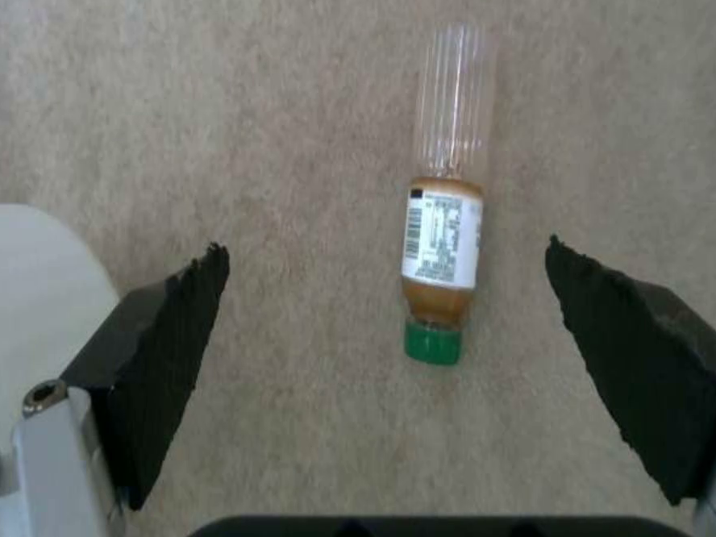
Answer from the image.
Input: What's the distance to the bottle near [445, 236] from the camera position? Answer in cm.
Output: 25.0
Input: distance camera point [287, 27]
Answer in cm.
Output: 35.3
Input: How much farther from the camera is point [390, 23] than point [647, 151]? Answer in cm.
Output: 6.5
Input: Depth estimate for point [461, 431], please. Answer in cm.
Output: 29.2
